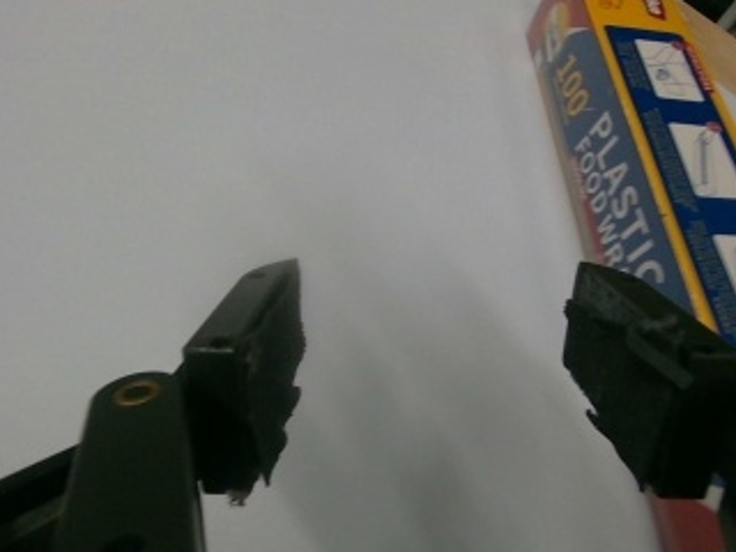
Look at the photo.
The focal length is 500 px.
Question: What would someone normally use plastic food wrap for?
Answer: It is normally used to cover or wrap food to keep it fresh.

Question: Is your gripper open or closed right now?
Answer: My gripper is open, with a clear gap between its two fingers.

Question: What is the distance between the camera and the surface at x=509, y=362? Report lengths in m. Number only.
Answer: 0.201

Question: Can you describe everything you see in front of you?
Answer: A plain white surface fills most of the view, with two dark gripper fingers reaching in from the lower left and lower right. On the right side there is a blue and yellow box with printed lettering and small diagrams on it.

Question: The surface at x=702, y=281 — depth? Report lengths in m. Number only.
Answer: 0.165

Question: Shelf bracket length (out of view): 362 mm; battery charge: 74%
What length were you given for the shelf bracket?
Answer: The shelf bracket's length was given as 362 mm.

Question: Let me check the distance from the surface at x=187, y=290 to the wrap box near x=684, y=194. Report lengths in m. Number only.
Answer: 0.194

